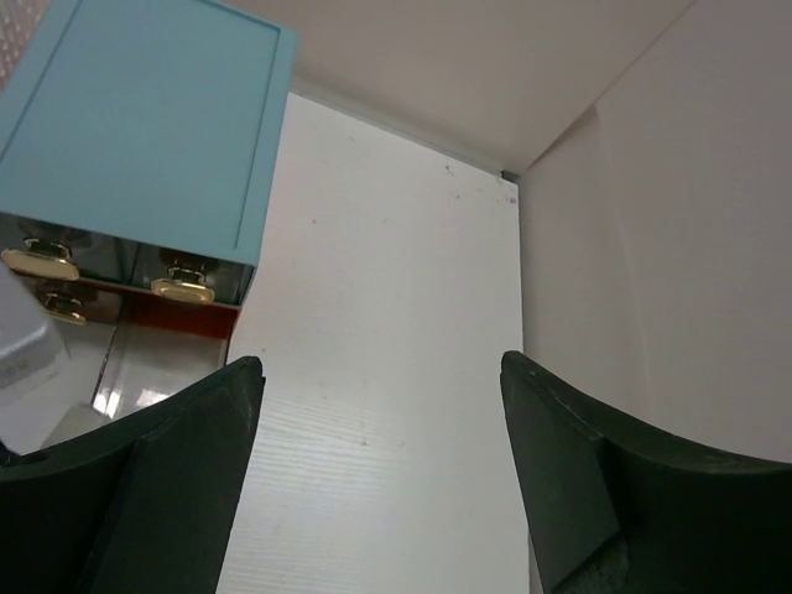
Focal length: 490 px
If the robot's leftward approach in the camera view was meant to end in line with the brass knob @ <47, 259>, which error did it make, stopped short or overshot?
Stopped short
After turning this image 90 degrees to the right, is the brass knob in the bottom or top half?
Top
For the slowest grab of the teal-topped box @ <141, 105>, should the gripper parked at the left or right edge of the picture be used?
Right
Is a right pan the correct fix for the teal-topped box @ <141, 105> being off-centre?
No
